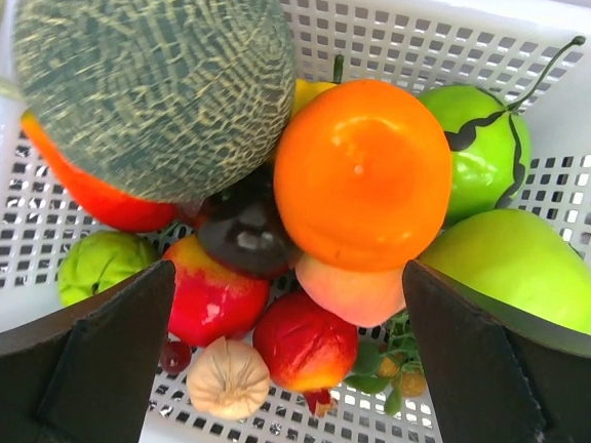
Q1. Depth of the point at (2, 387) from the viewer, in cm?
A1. 6.1 cm

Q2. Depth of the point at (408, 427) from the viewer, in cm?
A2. 24.5 cm

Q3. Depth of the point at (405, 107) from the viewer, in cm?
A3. 16.4 cm

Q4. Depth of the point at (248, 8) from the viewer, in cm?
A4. 14.6 cm

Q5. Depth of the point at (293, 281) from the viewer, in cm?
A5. 28.4 cm

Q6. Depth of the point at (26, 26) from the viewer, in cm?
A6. 13.6 cm

